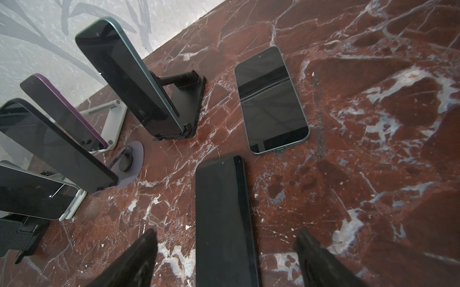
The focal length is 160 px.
(1) gripper pushed 300 mm where it points... still short of the purple-edged phone seen at (37, 87)?
Solution: no
(2) How far ahead of the fingertips, in the direction they point, is the dark slab-shaped phone seen at (227, 266)? Answer in a sentence.
Solution: The dark slab-shaped phone seen at (227, 266) lies ahead of the gripper tips, along the gripper axis, by 35 mm.
(3) How far is it, along the gripper's heading, from the fingertips to the round grey-based stand seen at (127, 176)? Answer in a sentence.
Solution: The axial distance from the jaws to the round grey-based stand seen at (127, 176) is 182 mm.
(4) 140 mm forward along the gripper axis — would that still leave it short of the white stand seen at (117, 108)?
Solution: yes
(5) Before grasping the purple-edged phone seen at (37, 87), what lateral and vertical alignment move is needed? Answer in a sentence.
Solution: The planar move that aligns the end effector with the purple-edged phone seen at (37, 87) is 301 mm to the left and 48 mm up.
(6) Is the white stand seen at (117, 108) leftwards compared to the claw?
Solution: yes
